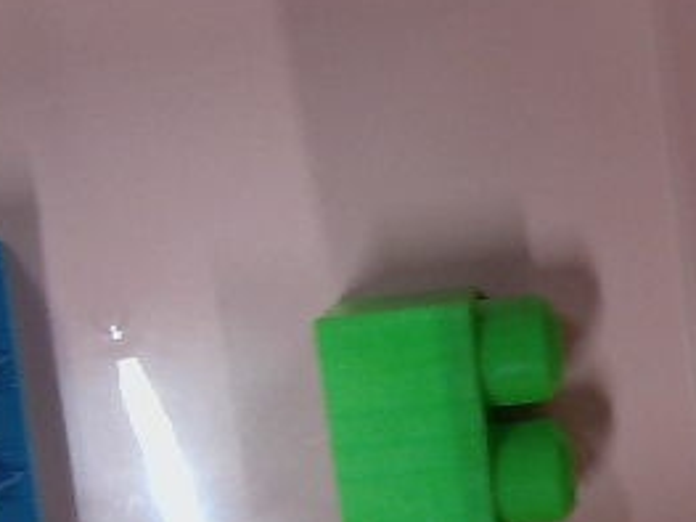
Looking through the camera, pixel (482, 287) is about 32.1 cm away.
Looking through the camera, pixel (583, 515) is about 32.3 cm away.
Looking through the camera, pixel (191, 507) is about 34.4 cm away.
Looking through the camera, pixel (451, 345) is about 29.1 cm away.
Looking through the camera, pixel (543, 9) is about 31.0 cm away.
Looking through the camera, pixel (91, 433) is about 34.6 cm away.
